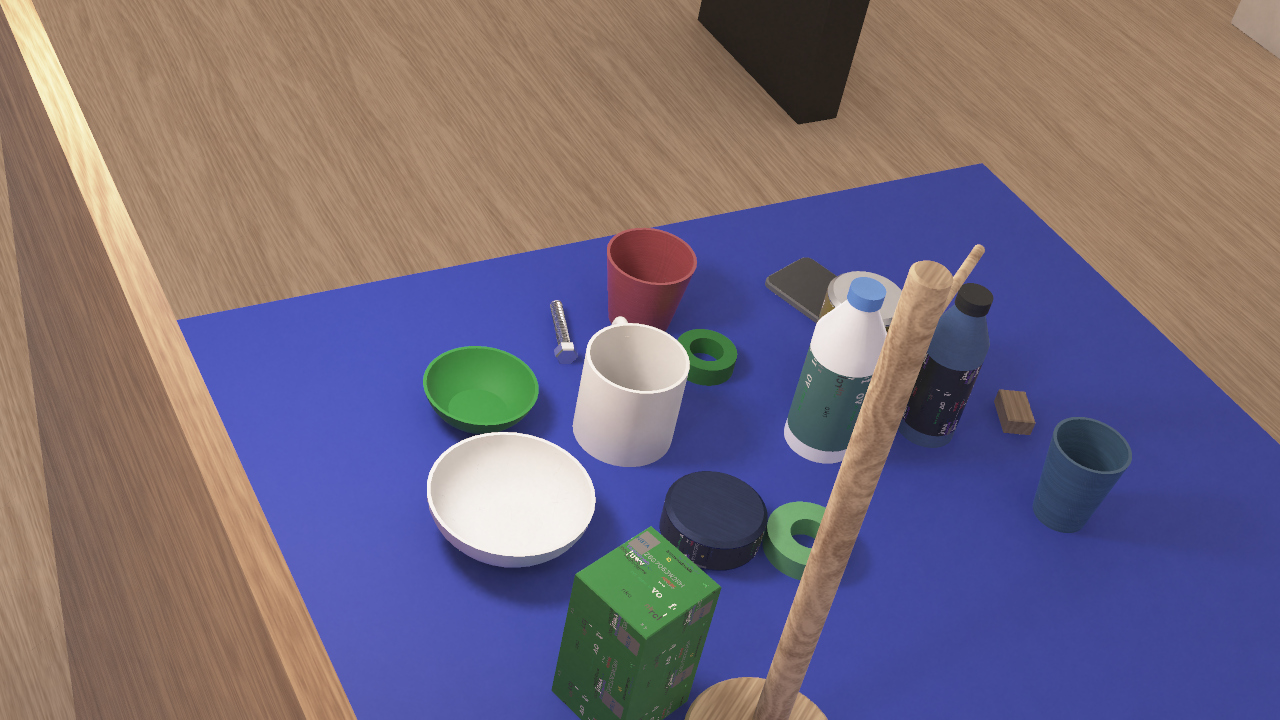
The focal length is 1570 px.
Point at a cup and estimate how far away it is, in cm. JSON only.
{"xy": [649, 265], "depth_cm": 148.8}
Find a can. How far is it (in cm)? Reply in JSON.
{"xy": [714, 520], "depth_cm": 126.1}
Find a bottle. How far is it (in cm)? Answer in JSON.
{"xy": [837, 374], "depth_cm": 131.4}
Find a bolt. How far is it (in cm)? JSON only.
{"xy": [562, 335], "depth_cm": 143.0}
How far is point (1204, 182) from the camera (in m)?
3.165
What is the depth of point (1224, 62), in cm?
357.2
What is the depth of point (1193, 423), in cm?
150.5
